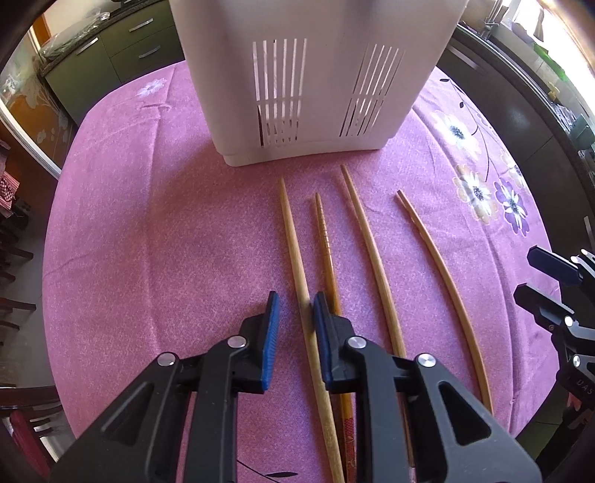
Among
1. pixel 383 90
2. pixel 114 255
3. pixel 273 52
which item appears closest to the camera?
pixel 273 52

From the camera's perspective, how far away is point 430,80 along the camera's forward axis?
232 mm

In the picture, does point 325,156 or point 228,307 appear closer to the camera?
point 228,307

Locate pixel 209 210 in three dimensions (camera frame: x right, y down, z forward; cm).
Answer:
(-5.7, -2.2, 14.5)

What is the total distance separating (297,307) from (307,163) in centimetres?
10.1

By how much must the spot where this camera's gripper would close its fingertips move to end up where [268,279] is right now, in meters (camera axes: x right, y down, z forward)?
(-0.016, -0.013, 0.003)

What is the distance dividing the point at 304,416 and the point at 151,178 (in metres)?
0.202

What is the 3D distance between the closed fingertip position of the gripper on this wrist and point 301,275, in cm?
1.7

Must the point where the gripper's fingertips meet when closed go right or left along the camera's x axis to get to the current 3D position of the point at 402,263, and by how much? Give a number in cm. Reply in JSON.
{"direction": "right", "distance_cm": 7.1}

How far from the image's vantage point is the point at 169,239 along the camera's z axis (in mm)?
137

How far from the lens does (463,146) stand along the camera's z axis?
18.6 cm

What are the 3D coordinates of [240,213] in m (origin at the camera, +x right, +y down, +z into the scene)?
(-0.036, -0.020, 0.146)

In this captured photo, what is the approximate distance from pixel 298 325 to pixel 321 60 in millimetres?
141

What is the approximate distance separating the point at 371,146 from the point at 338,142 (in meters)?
0.031

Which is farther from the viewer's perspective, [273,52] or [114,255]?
[114,255]

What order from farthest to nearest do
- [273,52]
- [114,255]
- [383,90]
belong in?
1. [114,255]
2. [383,90]
3. [273,52]

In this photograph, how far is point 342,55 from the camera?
0.080 m

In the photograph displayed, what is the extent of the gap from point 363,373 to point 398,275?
0.292ft

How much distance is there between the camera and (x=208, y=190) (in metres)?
0.150

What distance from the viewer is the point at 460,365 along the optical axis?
0.387 feet

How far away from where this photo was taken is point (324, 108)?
116 millimetres

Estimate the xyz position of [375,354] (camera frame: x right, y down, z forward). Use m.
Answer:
(0.029, 0.039, 0.071)

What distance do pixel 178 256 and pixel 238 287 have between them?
4.6cm

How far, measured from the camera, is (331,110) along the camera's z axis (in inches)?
4.67

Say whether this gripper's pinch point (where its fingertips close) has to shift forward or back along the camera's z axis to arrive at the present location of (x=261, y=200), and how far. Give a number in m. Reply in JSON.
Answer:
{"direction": "forward", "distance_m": 0.019}

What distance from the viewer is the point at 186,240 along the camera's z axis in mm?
138

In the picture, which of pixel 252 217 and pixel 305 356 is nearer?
pixel 305 356
